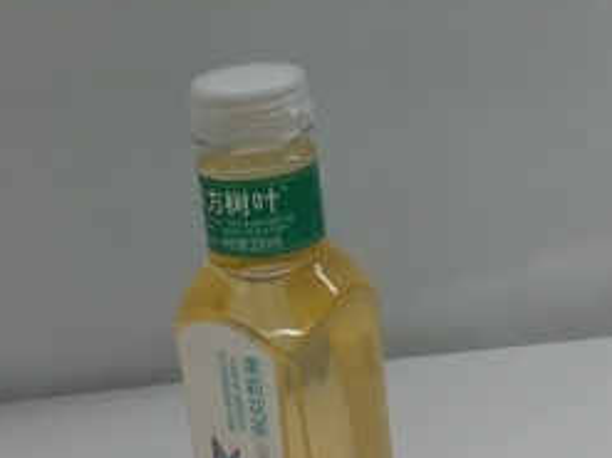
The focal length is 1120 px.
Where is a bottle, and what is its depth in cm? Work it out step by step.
Location: (276, 325)
Opposite edges: (181, 357), (378, 335)
Size in pixels = sqrt((378 - 181)^2 + (357 - 335)^2) = 198 px
Physical size: about 6.7 cm
Distance = focal length * physical size / size in pixels = 1120 * 6.7 / 198 = 37.9 cm
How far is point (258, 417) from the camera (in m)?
0.362
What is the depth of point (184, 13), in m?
0.559
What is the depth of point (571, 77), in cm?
58.3
